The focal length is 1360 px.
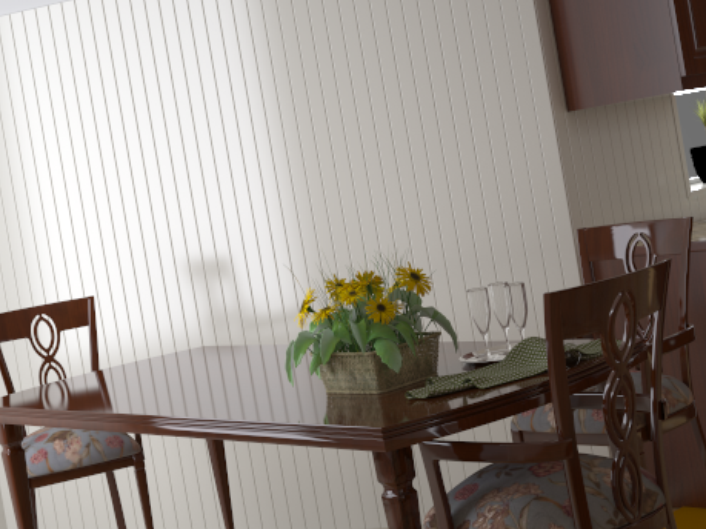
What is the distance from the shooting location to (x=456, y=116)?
438 centimetres

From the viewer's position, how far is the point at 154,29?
4626 mm

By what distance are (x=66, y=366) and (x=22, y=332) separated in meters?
0.78

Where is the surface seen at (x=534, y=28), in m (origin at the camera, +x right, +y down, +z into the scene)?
(0.57, -0.74, 4.27)

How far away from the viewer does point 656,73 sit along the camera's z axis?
13.3 ft

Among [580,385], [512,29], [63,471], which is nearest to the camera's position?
[580,385]

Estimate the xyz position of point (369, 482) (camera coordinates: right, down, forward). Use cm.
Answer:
(5, 72, 460)

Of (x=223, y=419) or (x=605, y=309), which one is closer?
(x=605, y=309)

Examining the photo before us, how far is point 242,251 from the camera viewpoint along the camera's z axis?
15.2ft

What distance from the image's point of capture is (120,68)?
4.68 metres

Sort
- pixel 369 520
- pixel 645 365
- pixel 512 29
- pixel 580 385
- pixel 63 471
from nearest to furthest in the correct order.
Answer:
pixel 580 385, pixel 645 365, pixel 63 471, pixel 512 29, pixel 369 520

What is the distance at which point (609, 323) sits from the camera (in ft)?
7.65

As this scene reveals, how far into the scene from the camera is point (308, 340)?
2.68 meters

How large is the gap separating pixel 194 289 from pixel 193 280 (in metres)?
0.03

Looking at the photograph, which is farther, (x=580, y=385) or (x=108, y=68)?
(x=108, y=68)

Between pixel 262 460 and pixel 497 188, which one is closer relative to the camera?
pixel 497 188

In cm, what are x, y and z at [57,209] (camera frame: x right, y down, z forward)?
(-105, -19, 481)

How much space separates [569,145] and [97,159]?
1637 mm

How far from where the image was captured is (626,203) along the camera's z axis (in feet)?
14.8

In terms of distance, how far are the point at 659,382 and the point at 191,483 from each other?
8.59 feet

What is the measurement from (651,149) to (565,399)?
2.48 m

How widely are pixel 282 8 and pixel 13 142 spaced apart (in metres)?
1.12

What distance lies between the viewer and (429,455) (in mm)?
2477
